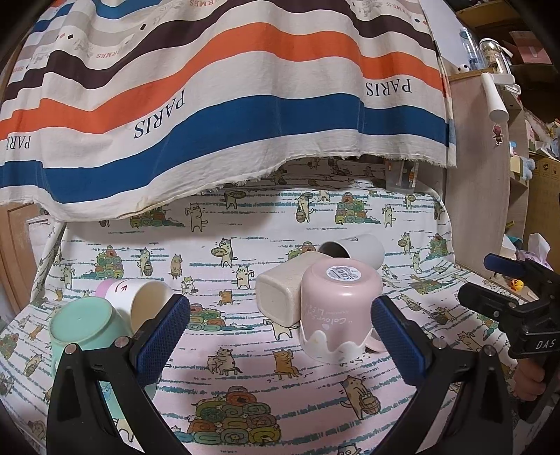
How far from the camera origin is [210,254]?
36.6cm

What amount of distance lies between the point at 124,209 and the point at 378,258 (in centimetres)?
42.6

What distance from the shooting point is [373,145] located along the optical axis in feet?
1.366

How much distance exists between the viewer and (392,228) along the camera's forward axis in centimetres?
43.0

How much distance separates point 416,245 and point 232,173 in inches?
17.10

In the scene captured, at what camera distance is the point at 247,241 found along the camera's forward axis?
383 millimetres

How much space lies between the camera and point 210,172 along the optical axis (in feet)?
0.846

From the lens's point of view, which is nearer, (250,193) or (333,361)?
(333,361)

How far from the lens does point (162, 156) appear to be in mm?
254

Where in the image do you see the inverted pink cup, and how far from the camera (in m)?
(338,308), 0.172 m

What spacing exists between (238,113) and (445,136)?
47.1 cm

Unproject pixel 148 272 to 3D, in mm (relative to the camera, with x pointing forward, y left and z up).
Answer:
(338, 238, -71)

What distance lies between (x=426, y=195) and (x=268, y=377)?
0.533 metres

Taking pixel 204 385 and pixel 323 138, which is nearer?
pixel 204 385

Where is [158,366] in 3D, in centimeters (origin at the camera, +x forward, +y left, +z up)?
(6.6, 5.0, -5.4)

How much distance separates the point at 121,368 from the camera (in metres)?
0.047

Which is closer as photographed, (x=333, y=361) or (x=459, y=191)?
(x=333, y=361)

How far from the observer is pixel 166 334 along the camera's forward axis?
79mm

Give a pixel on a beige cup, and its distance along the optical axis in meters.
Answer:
[280, 292], 0.237 meters
